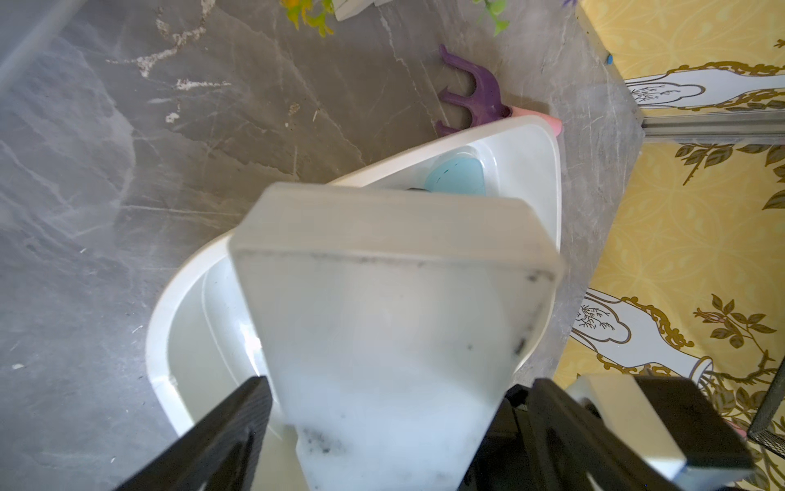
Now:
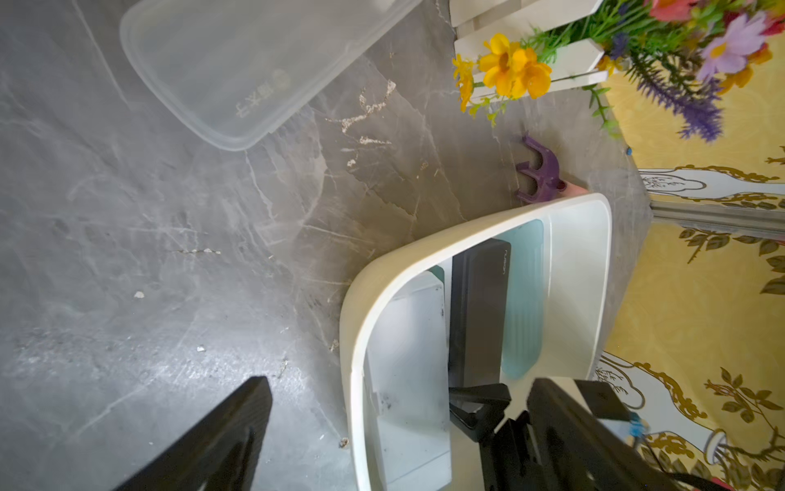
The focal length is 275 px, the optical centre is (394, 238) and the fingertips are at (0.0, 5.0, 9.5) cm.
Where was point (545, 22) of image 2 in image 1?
out of view
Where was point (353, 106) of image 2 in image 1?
[148, 38]
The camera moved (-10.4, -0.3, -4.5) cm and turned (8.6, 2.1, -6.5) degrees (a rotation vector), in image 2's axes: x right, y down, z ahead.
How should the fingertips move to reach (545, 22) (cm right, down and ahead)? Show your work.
In image 1: out of view, so can't triangulate
Depth by eye ≈ 18.8 cm
Right of the camera ≈ 10.3 cm
Down from the camera ≈ -13.9 cm
Offset = (right, down, depth) − fingertips = (10.3, -13.9, 18.8) − (0.0, 5.0, 9.5) = (10.3, -18.9, 9.3) cm
Would closing now pinch that exact spot? no
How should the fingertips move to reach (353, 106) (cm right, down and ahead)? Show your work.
In image 1: (148, 38)
Lens distortion: small
With the camera's turn undone = (148, 38) rotated by (-8.6, -2.1, 6.5) degrees = (175, 66)
Shift in x = 175 − 353 = -178 px
Pixels from centre = 175 − 394 = -219 px
Depth = (focal length × move right − pixels from centre × move ahead) ÷ shift = (275 × (-10.4) − (-219) × (-4.5)) ÷ (-178) = (-2860 − 985.5) ÷ (-178) = -3845.5 ÷ (-178) = 21.6 cm
Right of the camera ≈ -3.3 cm
Down from the camera ≈ -9.7 cm
Offset = (right, down, depth) − fingertips = (-3.3, -9.7, 21.6) − (0.0, 5.0, 9.5) = (-3.3, -14.7, 12.1) cm
Would closing now pinch that exact spot? no
